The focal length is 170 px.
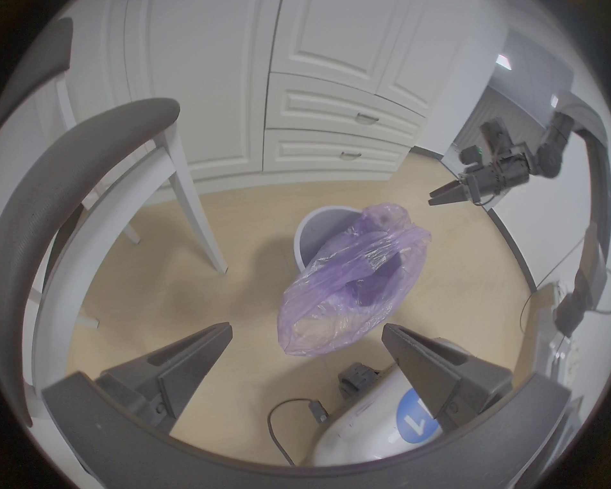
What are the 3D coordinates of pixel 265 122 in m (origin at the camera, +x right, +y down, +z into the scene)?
(-0.131, -0.399, 0.461)

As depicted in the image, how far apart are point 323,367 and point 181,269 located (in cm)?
49.8

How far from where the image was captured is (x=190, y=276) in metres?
0.434

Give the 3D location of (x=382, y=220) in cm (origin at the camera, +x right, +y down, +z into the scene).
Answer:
(17.1, -5.3, 35.0)

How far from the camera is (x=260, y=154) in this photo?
0.558 metres

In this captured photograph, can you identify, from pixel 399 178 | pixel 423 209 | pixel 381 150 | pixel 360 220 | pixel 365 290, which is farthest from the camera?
pixel 399 178

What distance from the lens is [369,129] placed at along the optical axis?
0.587 metres

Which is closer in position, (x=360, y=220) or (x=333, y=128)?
(x=360, y=220)

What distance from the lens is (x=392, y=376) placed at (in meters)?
0.201

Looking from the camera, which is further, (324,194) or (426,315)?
(324,194)

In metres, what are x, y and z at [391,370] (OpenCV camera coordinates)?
(0.144, 0.212, 0.217)

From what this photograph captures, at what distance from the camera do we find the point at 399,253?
313 mm

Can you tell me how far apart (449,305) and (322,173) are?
2.751 ft

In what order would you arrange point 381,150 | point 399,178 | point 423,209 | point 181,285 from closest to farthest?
point 181,285 < point 381,150 < point 423,209 < point 399,178

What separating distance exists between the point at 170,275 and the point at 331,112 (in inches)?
29.99

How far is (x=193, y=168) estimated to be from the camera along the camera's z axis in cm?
49.4

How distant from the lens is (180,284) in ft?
1.353

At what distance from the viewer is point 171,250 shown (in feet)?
1.509

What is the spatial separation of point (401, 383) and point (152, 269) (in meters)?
0.684

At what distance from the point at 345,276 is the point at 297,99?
0.541 metres

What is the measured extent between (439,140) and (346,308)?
2380mm

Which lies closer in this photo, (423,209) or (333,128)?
(333,128)

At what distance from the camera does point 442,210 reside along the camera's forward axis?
957 millimetres
